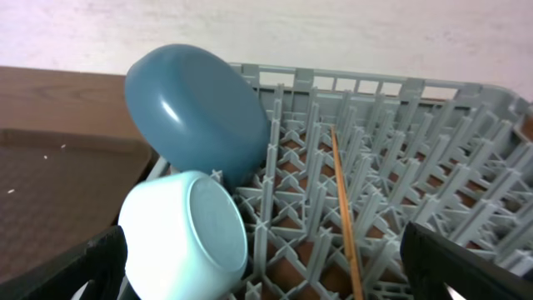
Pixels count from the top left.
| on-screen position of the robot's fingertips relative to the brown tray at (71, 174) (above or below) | below |
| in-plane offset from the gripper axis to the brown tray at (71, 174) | left by 275 mm; down by 120 mm |
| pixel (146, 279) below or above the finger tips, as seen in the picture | below |
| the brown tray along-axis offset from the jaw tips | 256 mm |
